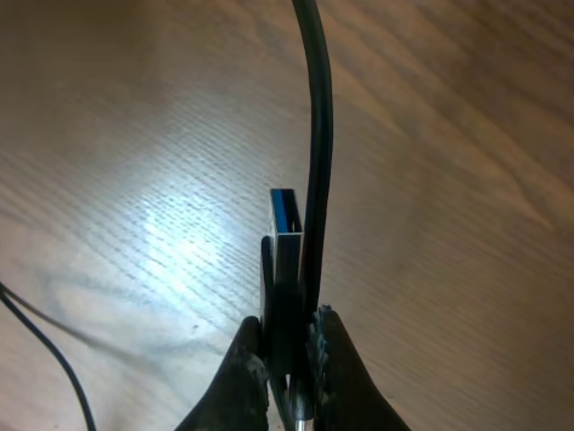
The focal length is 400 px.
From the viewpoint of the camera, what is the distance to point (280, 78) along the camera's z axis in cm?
23.0

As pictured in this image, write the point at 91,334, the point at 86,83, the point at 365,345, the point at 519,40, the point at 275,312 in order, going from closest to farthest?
1. the point at 275,312
2. the point at 519,40
3. the point at 86,83
4. the point at 365,345
5. the point at 91,334

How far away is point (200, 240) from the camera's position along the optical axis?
0.860ft

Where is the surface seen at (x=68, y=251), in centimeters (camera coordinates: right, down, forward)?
(-15.5, 2.5, 27.6)

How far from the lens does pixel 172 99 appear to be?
24.0cm

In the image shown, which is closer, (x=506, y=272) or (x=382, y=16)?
(x=382, y=16)

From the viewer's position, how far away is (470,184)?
0.234 m

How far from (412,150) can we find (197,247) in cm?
15.0

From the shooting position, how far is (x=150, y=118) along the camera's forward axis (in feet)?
0.802

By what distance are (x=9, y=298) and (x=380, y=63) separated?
1.016 feet

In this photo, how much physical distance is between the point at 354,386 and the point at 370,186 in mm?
186

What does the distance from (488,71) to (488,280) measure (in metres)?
0.125

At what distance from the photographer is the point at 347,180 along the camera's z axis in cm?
24.1

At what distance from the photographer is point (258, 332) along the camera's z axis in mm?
91

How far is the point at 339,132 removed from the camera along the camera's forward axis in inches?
9.23

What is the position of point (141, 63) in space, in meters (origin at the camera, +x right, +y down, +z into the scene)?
(-0.088, -0.092, 0.236)

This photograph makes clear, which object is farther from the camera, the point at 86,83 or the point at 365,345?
the point at 365,345

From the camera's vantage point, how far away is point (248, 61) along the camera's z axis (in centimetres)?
22.9

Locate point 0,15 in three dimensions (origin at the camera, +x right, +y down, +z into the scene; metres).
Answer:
(-0.176, -0.123, 0.237)

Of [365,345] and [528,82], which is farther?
[365,345]

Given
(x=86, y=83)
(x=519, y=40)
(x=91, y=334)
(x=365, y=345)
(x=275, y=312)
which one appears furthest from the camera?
(x=91, y=334)

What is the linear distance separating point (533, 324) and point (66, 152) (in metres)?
0.322

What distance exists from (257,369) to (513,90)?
22.0 cm
